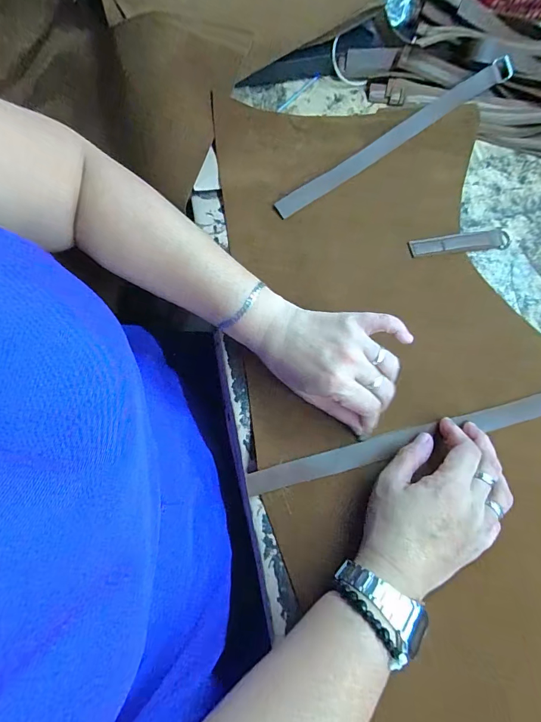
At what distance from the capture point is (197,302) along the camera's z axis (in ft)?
1.012

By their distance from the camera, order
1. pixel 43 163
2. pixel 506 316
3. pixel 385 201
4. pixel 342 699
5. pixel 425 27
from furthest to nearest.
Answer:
pixel 425 27 → pixel 385 201 → pixel 506 316 → pixel 43 163 → pixel 342 699

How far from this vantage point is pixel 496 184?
16.66 inches

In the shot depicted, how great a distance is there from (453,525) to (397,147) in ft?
1.351

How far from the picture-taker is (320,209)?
0.400 m

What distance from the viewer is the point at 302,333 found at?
29.4 centimetres

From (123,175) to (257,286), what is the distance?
141 mm

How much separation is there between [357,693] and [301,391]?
193mm

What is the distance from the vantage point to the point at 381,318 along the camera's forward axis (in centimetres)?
29.3

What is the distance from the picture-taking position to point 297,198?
1.320 ft

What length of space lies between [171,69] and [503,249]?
0.412 meters

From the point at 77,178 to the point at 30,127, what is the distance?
4.0cm

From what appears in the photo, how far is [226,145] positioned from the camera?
1.376ft

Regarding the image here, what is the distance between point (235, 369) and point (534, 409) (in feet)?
0.903

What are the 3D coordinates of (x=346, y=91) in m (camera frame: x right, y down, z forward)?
(0.097, -0.343, 0.465)

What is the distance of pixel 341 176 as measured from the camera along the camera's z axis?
41.6 cm

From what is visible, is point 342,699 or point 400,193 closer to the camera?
point 342,699

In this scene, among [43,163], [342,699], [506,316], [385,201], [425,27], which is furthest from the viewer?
[425,27]

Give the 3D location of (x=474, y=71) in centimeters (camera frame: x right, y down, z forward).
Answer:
(24.4, -34.6, 43.6)

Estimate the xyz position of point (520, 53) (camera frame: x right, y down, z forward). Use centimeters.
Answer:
(29.8, -36.7, 43.4)

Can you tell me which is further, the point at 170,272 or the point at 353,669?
the point at 170,272

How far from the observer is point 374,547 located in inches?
10.47

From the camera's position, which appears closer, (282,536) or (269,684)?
(269,684)
